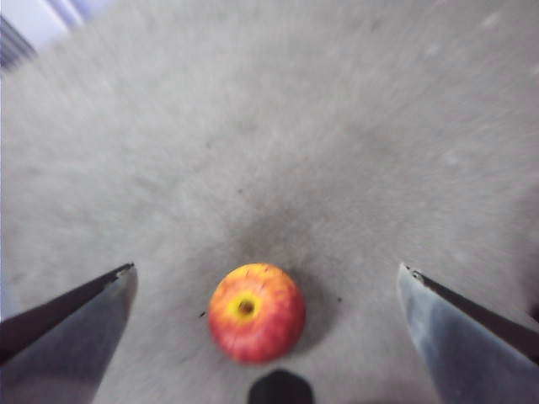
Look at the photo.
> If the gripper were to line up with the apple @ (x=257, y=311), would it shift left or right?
That's left.
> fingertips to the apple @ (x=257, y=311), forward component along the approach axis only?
Approx. 10.4 cm.
